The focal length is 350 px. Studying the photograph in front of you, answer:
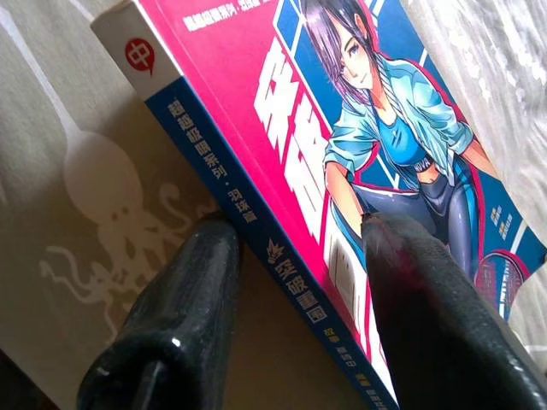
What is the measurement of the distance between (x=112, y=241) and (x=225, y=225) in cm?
3.6

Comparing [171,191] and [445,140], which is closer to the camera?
[171,191]

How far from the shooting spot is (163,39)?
0.238 ft

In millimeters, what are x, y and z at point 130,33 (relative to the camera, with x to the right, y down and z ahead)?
(-30, -35, 71)

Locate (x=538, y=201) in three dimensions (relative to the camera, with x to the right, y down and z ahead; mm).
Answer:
(170, 0, 216)

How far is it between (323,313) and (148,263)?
0.05 metres

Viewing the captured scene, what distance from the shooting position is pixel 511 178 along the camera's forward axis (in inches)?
7.87

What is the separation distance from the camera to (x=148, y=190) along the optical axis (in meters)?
0.10

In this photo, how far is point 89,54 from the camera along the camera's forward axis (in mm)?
89

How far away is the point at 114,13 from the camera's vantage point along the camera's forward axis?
0.07 metres

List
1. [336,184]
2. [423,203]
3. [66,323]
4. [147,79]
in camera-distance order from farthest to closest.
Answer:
1. [423,203]
2. [336,184]
3. [66,323]
4. [147,79]

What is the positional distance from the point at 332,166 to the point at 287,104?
27 millimetres

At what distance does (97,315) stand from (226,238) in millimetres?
50

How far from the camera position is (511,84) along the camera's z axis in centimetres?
20.4

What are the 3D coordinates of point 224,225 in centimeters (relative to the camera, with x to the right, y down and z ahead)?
(-1.2, 0.6, 8.5)

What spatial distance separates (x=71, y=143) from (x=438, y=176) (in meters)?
0.15

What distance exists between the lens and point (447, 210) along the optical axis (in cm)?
15.2

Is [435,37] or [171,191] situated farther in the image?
[435,37]

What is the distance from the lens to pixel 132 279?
0.324 ft

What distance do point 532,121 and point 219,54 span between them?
22.5 cm

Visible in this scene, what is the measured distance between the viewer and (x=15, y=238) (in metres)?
0.09

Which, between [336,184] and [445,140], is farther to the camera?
[445,140]

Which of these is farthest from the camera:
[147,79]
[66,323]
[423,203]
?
[423,203]
